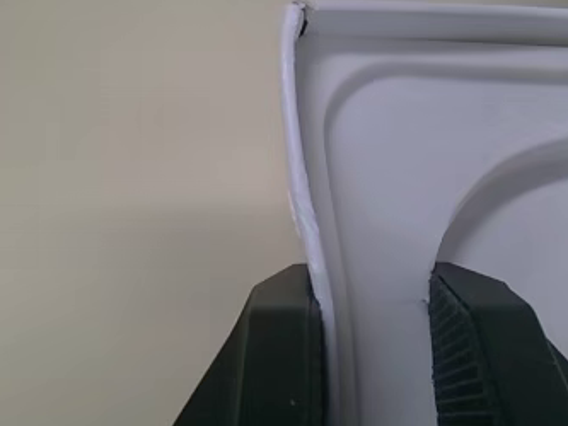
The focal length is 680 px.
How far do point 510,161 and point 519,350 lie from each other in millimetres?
49

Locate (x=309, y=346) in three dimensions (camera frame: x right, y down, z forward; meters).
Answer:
(0.003, 0.014, 0.070)

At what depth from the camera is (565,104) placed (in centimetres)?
11.5

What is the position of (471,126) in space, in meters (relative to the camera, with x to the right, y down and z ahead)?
(0.031, -0.014, 0.109)

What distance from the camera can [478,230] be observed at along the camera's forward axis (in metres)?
0.11

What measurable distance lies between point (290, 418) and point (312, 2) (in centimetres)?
7.5

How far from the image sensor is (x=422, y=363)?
90mm

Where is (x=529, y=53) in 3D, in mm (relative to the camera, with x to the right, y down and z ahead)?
(42, -27, 115)

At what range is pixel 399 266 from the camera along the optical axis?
9.7 centimetres

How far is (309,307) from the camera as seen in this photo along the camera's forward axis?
0.08m

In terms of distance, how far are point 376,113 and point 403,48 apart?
0.043 feet

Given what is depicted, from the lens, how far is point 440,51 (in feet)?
0.36

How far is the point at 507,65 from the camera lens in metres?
0.11

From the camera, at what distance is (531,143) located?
112 millimetres

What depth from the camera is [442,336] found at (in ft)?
0.26

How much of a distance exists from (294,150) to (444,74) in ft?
0.10

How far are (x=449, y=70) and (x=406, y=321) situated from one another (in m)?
0.04
